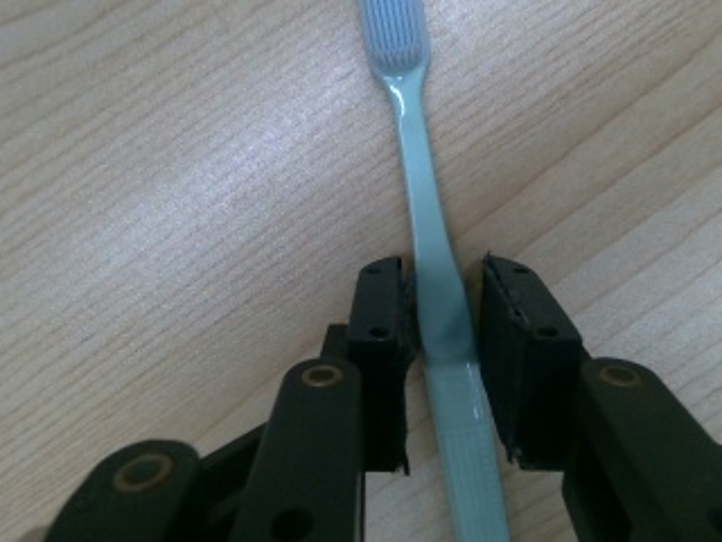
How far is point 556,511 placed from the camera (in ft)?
0.386

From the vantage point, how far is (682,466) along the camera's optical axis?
0.052m

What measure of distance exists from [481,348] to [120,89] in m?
0.091

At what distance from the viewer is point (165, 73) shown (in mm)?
104

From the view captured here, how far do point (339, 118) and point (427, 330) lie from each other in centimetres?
4.8

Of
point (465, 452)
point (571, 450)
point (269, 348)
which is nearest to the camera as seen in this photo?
point (571, 450)

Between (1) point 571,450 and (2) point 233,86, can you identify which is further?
(2) point 233,86

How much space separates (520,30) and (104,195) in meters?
0.095

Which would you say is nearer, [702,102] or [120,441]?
[702,102]

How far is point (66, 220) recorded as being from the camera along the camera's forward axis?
4.42 inches

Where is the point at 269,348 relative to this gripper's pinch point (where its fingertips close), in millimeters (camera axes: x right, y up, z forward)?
(-38, -10, 2)

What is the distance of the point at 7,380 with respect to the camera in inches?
4.78

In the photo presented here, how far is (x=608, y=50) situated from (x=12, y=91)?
0.124 m

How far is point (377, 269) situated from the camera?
0.091 m

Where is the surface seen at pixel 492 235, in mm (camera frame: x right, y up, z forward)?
(29, 8, 105)

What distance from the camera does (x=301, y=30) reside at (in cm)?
10.0

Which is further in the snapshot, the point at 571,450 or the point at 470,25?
the point at 470,25

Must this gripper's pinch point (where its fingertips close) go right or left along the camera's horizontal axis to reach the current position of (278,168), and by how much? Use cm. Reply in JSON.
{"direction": "left", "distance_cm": 3.5}

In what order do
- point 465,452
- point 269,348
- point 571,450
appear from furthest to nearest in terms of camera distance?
point 269,348, point 465,452, point 571,450

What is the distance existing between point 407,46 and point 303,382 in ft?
0.215

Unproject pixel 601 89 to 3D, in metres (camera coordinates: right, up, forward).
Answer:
(0.050, 0.038, 0.097)

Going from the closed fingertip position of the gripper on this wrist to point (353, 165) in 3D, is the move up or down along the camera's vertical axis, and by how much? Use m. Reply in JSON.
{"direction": "up", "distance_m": 0.030}

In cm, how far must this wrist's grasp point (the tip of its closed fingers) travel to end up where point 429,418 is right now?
2.7

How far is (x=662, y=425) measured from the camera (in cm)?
5.8

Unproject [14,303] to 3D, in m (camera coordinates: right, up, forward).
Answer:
(-0.079, -0.008, 0.117)

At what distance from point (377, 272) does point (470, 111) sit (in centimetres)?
4.1

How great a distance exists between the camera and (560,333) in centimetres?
6.9
